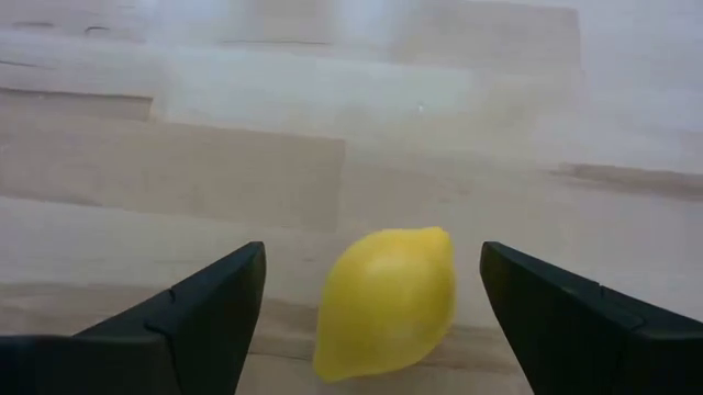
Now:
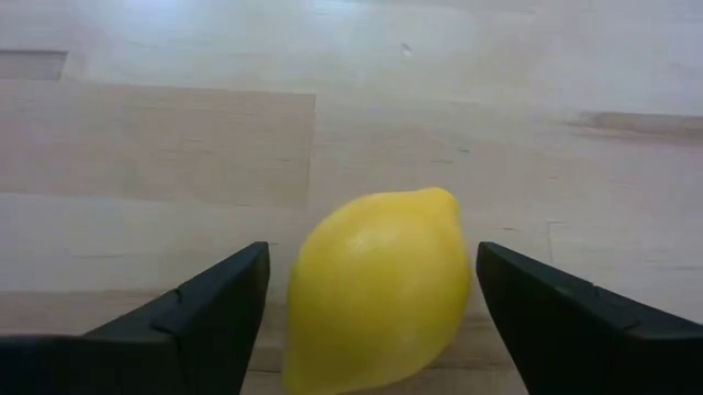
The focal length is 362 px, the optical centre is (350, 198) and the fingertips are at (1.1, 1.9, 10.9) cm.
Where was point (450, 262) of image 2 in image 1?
[442, 285]
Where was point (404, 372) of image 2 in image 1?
[405, 362]
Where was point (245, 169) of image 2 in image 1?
[287, 198]
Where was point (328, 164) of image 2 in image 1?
[353, 197]
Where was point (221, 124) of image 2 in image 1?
[269, 160]
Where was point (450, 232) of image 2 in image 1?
[445, 264]
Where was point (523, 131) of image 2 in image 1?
[514, 178]
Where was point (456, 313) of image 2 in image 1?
[445, 319]
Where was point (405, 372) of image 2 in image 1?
[406, 362]
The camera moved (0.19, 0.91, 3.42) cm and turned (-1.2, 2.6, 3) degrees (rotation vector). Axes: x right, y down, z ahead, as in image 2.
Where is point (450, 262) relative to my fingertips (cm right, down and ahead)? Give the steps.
Match in image 1: (442, 285)
Lens distortion: small
Without the rotation = (442, 285) rotated by (1.2, -2.6, -3) degrees = (428, 272)
Parallax in x = 428 - 450 = -22 px
Pixels from centre = 428 - 350 = 78 px
Depth = (focal length * move right - pixels from centre * move ahead) / parallax = (362 * 0.19 - 78 * 3.42) / (-22) = (68.78 - 266.76) / (-22) = -197.98 / (-22) = 9.0 cm
Right of the camera = (x - centre x) * depth / focal length = (450 - 350) * 9.0 / 362 = 2.5 cm
Down from the camera = (y - centre y) * depth / focal length = (262 - 198) * 9.0 / 362 = 1.6 cm
From the fingertips = (right, down, depth) - fingertips = (2.5, 1.6, 9.0) - (1.1, 1.9, 10.9) = (1.4, -0.3, -1.9) cm
Is that point where the fingertips would close? yes
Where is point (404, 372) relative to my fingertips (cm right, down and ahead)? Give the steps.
Match in image 1: (405, 362)
Lens distortion: small, but the point shifts too little to triangulate reliably
Depth by eye: about 8.9 cm
Right of the camera = (x - centre x) * depth / focal length = (404 - 350) * 8.9 / 362 = 1.3 cm
Down from the camera = (y - centre y) * depth / focal length = (372 - 198) * 8.9 / 362 = 4.3 cm
From the fingertips = (right, down, depth) - fingertips = (1.3, 4.3, 8.9) - (1.1, 1.9, 10.9) = (0.2, 2.4, -2.0) cm
Is that point where the fingertips would close? maybe
